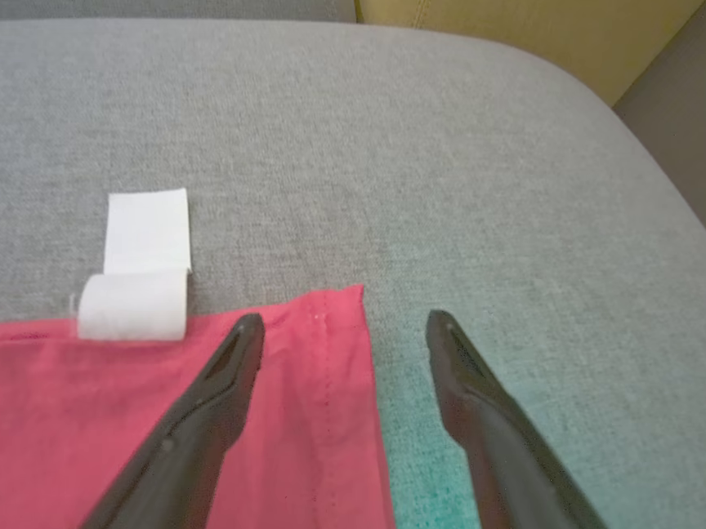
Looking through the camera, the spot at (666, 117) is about 45 centimeters away.
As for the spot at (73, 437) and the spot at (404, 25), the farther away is the spot at (404, 25).
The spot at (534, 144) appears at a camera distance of 21 centimeters.
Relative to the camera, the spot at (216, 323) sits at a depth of 12 centimeters.
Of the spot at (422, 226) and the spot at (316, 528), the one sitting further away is the spot at (422, 226).
